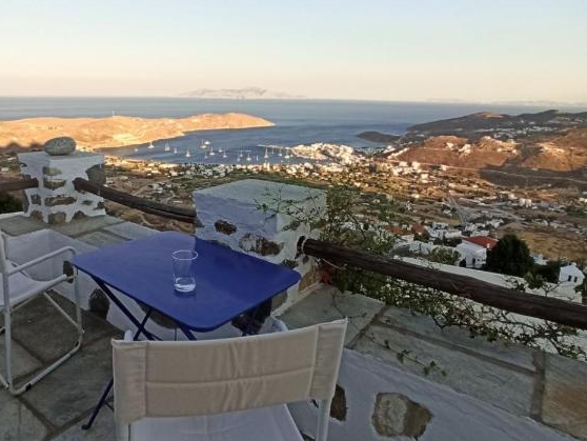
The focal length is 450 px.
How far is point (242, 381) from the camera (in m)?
1.005
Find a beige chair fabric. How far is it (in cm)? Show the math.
Pixel: (226, 372)
Edge pixels: (115, 386), (340, 357)
Apparent span = √((340 - 115)² + (386 - 357)²) = 227 px
Real span ≈ 49.7 cm
Depth = focal length · real span / apparent span = 450 · 49.7 / 227 = 98.5 cm
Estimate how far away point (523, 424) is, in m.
1.303
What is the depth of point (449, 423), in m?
1.419
